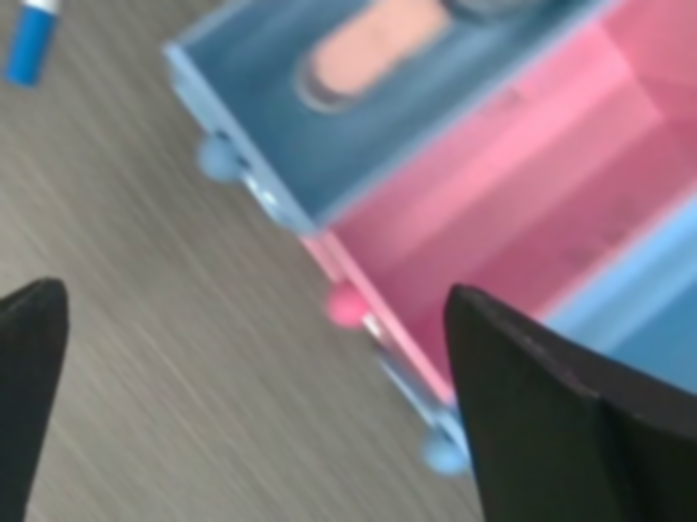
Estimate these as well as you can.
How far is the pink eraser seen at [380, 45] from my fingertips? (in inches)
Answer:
Roughly 5.6 inches.
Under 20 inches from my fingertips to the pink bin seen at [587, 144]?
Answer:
Yes
